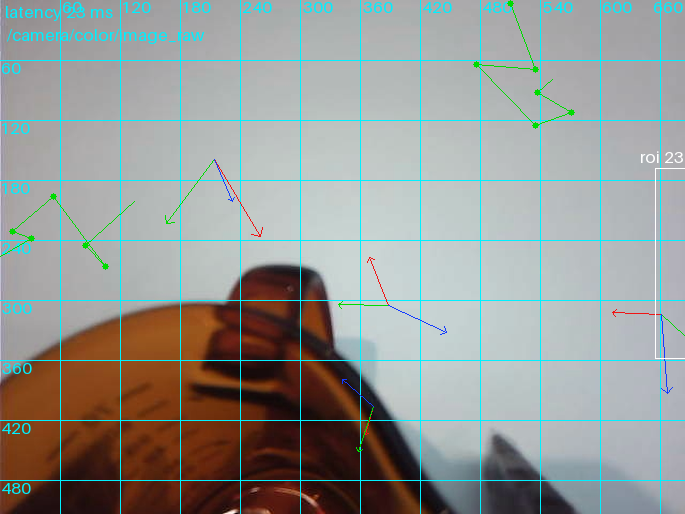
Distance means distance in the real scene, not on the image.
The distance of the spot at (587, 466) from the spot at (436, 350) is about 4.0 cm.
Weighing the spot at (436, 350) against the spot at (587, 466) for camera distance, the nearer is the spot at (587, 466).
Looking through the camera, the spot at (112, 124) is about 20.1 cm away.
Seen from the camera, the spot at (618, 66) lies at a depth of 18.3 cm.
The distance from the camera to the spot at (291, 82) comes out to 20.3 cm.
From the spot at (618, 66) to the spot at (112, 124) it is 19.9 cm.
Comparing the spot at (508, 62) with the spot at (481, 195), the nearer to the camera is the spot at (481, 195).
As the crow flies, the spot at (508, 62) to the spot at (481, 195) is 7.3 cm.
